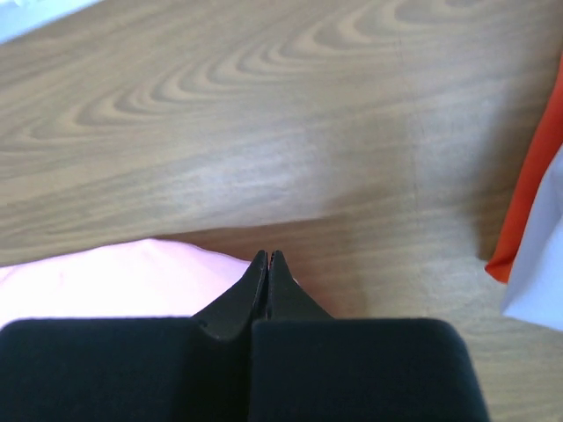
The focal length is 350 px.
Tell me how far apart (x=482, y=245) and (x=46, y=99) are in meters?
0.298

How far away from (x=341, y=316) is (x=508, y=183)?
12.1 centimetres

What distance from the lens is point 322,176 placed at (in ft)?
0.660

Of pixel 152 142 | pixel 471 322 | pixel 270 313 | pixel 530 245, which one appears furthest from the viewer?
pixel 152 142

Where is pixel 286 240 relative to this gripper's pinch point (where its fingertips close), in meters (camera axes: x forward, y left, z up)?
(0.068, -0.008, 0.002)

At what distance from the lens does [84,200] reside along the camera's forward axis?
25.3 centimetres

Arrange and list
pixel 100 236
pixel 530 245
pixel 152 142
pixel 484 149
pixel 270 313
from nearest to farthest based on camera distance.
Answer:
pixel 270 313 → pixel 530 245 → pixel 484 149 → pixel 152 142 → pixel 100 236

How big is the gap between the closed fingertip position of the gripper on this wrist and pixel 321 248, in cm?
6.9

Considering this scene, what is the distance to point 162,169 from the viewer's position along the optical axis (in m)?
0.229

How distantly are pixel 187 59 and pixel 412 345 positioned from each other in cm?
21.5

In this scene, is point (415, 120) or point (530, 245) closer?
point (530, 245)

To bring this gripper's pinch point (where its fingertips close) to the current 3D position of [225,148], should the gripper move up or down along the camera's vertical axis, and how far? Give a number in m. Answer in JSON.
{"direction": "up", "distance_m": 0.060}

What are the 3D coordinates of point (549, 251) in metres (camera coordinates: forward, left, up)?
(0.115, -0.090, -0.013)

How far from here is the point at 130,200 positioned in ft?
0.794

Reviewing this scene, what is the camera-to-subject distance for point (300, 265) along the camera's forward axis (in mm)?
218

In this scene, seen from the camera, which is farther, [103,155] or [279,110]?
[103,155]

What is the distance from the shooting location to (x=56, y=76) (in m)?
0.234

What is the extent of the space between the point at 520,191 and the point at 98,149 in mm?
259

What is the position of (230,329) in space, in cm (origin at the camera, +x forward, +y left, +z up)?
(7.1, 1.1, -2.4)

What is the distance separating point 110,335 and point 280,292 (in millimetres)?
67

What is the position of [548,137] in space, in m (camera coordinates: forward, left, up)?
(0.161, -0.125, 0.036)

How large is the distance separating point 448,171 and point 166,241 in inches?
7.17

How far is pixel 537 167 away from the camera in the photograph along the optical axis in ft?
0.542

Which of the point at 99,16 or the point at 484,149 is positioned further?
the point at 99,16

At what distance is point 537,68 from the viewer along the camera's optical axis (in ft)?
0.530

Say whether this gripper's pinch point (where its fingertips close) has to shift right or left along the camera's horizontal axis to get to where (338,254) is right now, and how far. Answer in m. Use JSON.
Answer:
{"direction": "right", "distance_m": 0.039}

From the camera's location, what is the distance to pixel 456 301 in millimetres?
197
